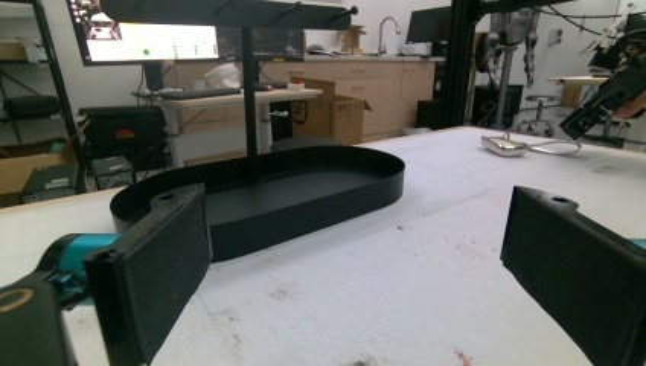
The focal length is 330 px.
- Give me the range from the camera to the spot at (564, 35). Answer in a sentence.
- Measured from the camera, the spot at (564, 35) is 3708 mm away.
- Give me the range from the camera to the spot at (195, 173). Answer in a sentence.
- Measured from the camera, the spot at (195, 173) is 355 mm away.
- Give me the range from the camera to the spot at (119, 92). Answer in a sentence.
- Measured from the camera, the spot at (119, 92) is 2567 mm away.
- Give me the range from the camera to the spot at (19, 153). Answer in a sentence.
- Measured from the camera, the spot at (19, 153) is 1977 mm away.
- Give me the range from the camera to the spot at (599, 290). Answer in a sentence.
- Measured from the camera, the spot at (599, 290) is 66 mm away.
- Give me the range from the camera to the spot at (374, 317). Answer in a sentence.
- Measured from the camera, the spot at (374, 317) is 185 mm away.
- Estimate depth: the spot at (419, 253). Answer in a sentence.
- The spot at (419, 253) lies at roughly 247 mm from the camera.
- How far apart, point to point, are the spot at (374, 317) and the spot at (564, 35)? Reply in plain English.
- Straight-line distance, the spot at (374, 317) to the spot at (564, 35): 4777 mm.
